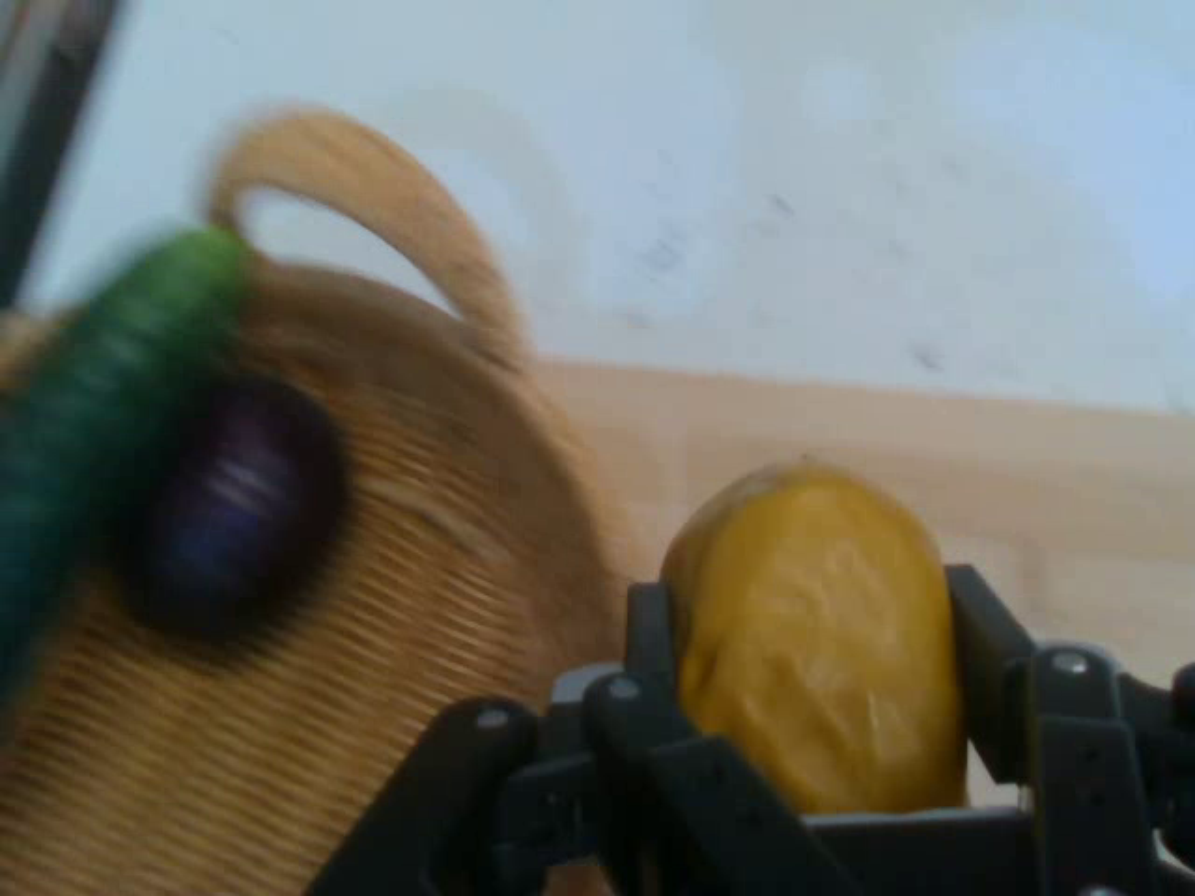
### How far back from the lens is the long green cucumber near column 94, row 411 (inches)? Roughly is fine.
Estimated at 11 in.

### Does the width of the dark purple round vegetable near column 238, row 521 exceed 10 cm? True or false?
false

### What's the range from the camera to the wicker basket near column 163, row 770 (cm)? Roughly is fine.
36 cm, roughly.

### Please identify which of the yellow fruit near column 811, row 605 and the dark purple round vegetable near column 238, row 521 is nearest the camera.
The yellow fruit is closest.

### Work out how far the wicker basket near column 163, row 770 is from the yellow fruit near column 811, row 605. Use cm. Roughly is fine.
Estimated: 27 cm.

